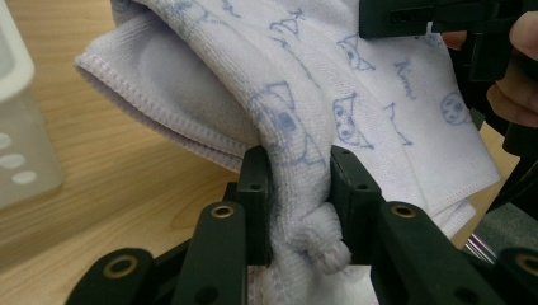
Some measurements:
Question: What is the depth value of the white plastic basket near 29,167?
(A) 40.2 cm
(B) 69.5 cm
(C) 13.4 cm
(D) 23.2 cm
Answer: (C) 13.4 cm

